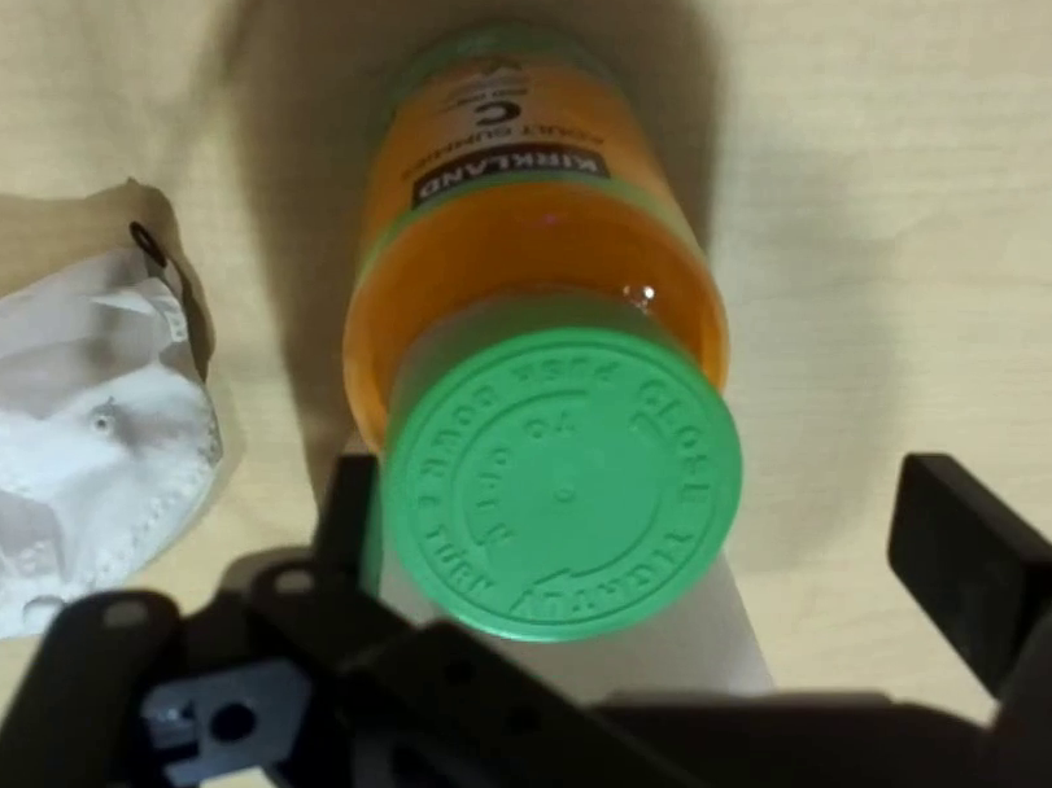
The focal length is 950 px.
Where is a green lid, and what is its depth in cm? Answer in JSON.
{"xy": [559, 451], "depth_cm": 18.6}
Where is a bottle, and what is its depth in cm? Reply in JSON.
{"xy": [537, 338], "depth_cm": 17.6}
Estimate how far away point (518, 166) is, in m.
0.222
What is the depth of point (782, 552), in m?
0.445
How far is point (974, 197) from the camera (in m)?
0.350
